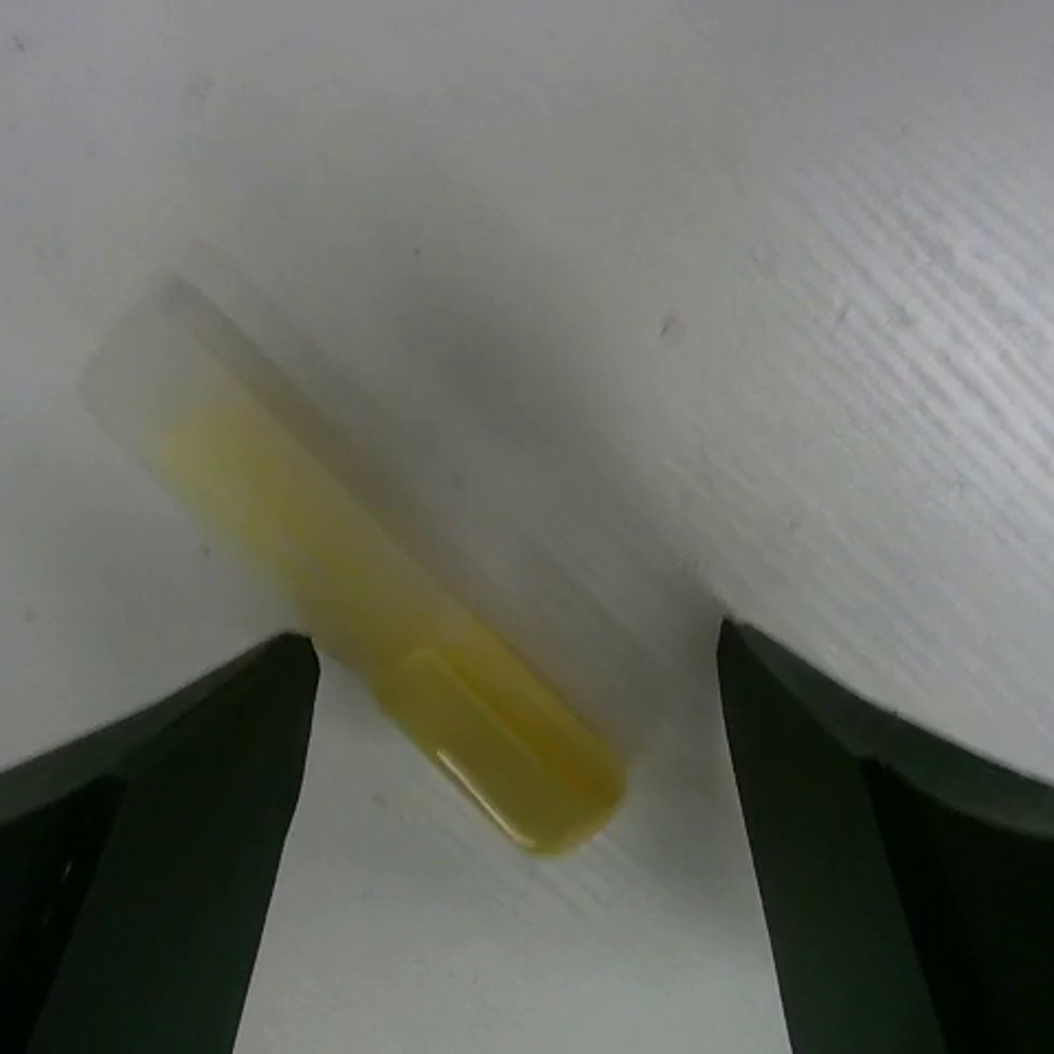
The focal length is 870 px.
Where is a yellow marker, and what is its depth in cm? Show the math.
Location: (178, 385)
Edges: (120, 327), (604, 818)
Size in the image = sqrt((604 - 120)**2 + (818 - 327)**2) = 689 px
Actual size ~ 12.2 cm
Depth = focal length * actual size / size in the image = 870 * 12.2 / 689 = 15.4 cm
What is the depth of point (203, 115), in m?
0.14
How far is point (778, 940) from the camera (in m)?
0.11
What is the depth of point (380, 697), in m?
0.16
